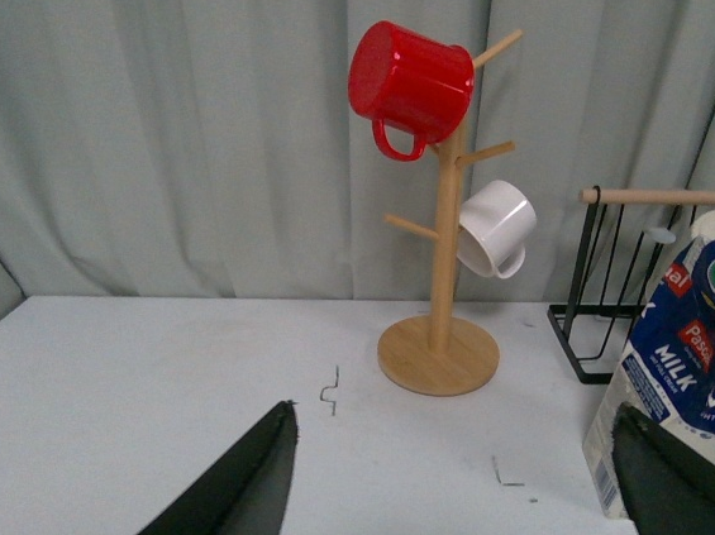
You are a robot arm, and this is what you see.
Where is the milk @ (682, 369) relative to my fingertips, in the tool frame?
right by 0.179 m, down by 0.136 m, forward by 0.185 m
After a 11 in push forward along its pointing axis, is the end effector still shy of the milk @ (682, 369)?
no
